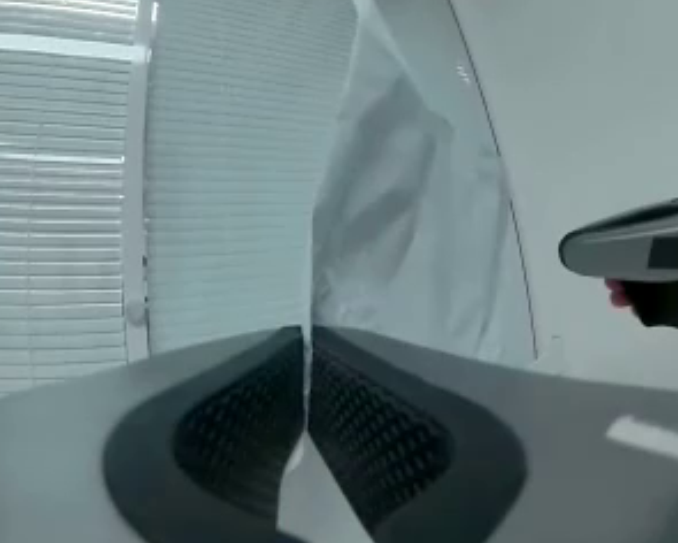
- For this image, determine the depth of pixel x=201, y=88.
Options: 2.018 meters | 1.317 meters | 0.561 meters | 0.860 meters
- 0.561 meters
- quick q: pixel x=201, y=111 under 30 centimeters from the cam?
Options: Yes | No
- No
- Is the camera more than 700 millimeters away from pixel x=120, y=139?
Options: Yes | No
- No
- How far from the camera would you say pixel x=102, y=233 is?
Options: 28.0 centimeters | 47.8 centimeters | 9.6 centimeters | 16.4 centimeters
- 47.8 centimeters
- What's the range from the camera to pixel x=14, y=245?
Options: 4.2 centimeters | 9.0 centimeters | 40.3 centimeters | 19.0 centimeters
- 40.3 centimeters
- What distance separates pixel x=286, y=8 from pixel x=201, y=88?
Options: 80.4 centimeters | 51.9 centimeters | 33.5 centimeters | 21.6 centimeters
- 33.5 centimeters
